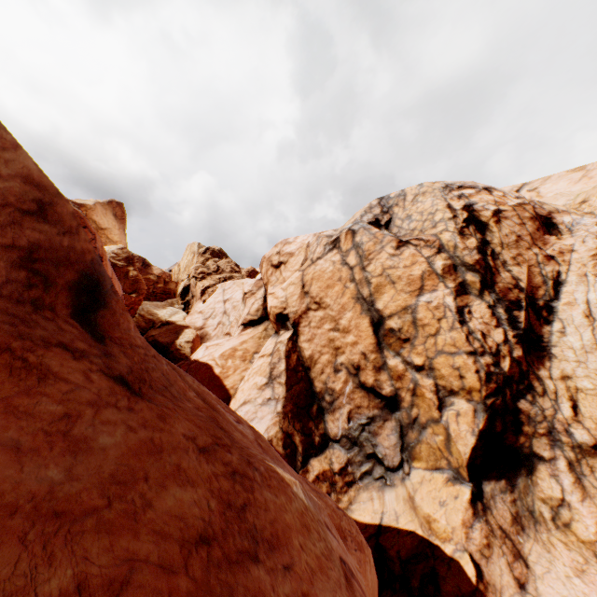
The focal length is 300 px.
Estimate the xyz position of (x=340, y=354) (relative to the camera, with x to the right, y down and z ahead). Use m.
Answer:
(2.55, 3.40, 18.31)

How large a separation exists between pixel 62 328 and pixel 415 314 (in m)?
16.1

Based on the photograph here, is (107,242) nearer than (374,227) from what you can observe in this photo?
No

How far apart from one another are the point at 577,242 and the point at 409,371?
509 inches

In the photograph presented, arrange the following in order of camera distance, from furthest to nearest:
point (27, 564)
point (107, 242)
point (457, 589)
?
point (107, 242) > point (457, 589) > point (27, 564)

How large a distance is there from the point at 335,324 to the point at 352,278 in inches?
120

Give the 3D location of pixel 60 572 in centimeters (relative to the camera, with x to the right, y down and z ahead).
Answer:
(-93, 107, 117)

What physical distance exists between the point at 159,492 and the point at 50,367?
3.28 feet

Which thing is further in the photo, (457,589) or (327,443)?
(327,443)

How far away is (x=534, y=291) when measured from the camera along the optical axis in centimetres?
1647

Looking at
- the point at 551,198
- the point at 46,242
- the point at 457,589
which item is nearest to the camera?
the point at 46,242

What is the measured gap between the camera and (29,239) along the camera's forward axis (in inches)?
75.7

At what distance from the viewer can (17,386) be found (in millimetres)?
1545

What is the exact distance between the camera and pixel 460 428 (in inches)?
542

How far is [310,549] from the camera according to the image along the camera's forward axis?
2.37m

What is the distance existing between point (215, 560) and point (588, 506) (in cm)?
1695

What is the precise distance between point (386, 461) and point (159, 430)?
17.1 metres

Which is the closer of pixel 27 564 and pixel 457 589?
pixel 27 564

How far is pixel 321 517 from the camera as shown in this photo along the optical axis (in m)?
3.19

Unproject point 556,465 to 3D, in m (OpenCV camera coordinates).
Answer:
(11.12, 7.18, 12.87)

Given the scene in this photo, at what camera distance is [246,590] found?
5.43 feet

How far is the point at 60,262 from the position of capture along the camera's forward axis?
212 centimetres

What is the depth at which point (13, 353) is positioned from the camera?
1652mm
